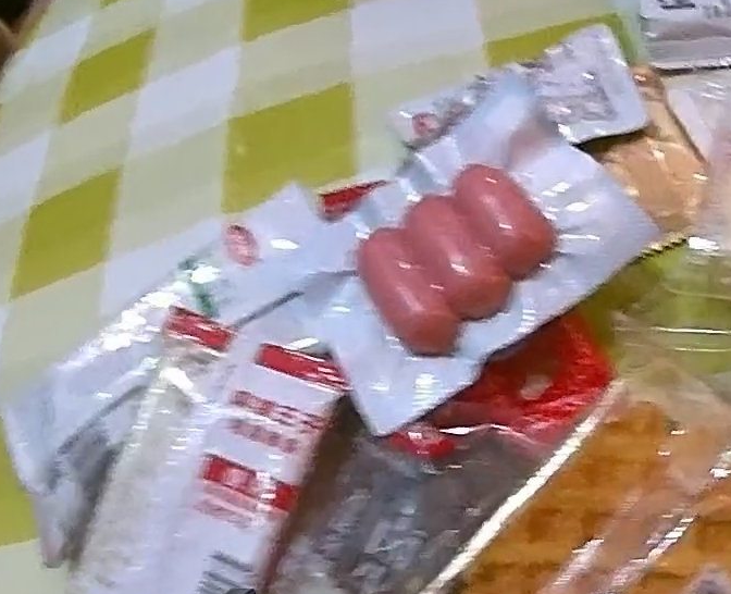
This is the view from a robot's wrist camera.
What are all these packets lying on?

They are lying on a table covered with a green and white checked cloth.

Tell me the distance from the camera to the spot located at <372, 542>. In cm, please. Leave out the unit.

20.1

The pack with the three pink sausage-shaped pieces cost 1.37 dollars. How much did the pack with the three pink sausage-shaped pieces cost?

It cost 1.37 dollars.

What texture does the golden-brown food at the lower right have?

A waffle-like grid

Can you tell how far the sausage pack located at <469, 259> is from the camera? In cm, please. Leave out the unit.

21.4

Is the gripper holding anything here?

No gripper is visible in the photo, so nothing can be seen being held.

